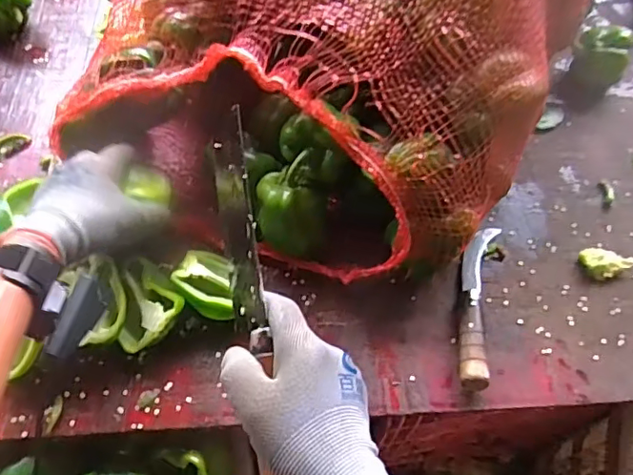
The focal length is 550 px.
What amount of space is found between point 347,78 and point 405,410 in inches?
11.45

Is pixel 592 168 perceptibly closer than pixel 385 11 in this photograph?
No

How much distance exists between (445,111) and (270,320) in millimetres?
250

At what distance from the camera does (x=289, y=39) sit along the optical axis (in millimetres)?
498

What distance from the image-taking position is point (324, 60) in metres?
0.483

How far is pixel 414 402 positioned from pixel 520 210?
0.829 ft

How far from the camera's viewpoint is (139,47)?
542 millimetres

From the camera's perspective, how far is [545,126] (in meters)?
0.678

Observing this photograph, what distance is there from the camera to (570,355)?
51.5cm

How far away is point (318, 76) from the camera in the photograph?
47.8cm

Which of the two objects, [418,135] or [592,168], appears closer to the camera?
[418,135]

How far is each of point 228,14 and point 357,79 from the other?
150mm

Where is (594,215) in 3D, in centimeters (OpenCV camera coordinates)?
(30.3, -2.4, 61.1)

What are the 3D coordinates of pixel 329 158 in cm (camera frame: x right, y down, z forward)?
(1.2, -7.1, 50.6)

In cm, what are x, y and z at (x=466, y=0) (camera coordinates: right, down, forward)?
(12.4, -19.6, 47.3)

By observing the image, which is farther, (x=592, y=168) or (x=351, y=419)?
(x=592, y=168)

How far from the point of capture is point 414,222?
0.490 metres

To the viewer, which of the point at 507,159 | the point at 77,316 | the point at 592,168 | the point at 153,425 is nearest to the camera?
the point at 77,316

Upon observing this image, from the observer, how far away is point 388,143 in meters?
0.484

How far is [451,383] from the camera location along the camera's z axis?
1.617 feet

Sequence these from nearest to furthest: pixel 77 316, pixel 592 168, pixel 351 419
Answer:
pixel 351 419, pixel 77 316, pixel 592 168

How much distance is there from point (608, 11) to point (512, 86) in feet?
1.573

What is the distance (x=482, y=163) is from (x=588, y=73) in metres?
0.299
